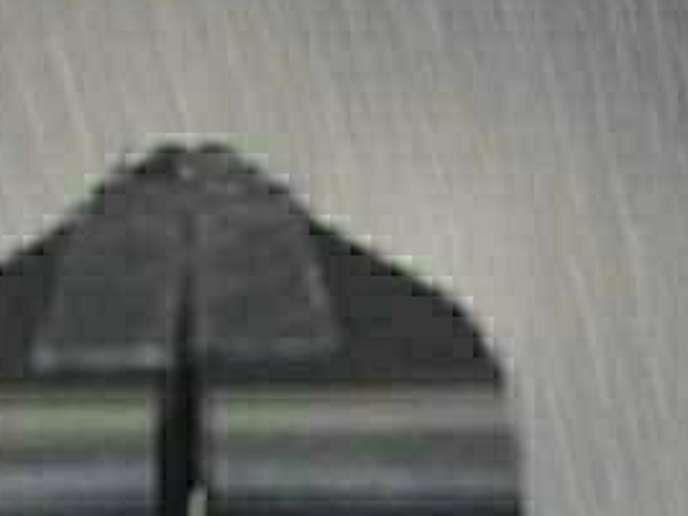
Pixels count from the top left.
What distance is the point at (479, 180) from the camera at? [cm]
115.3
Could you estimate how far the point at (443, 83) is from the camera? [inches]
46.4
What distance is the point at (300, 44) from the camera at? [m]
1.158
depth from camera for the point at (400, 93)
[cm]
116.5
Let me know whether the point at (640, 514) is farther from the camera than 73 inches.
no
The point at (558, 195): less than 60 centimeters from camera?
no
